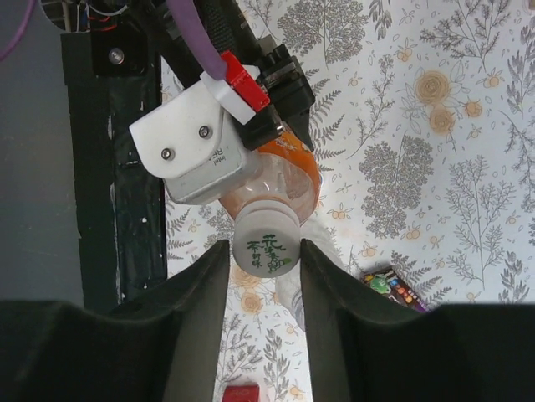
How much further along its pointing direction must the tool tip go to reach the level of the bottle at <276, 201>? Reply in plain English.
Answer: Roughly 1.7 centimetres.
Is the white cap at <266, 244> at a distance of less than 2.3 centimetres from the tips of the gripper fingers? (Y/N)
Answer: Y
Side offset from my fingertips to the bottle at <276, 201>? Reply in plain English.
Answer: Estimate: 0.5 centimetres right.
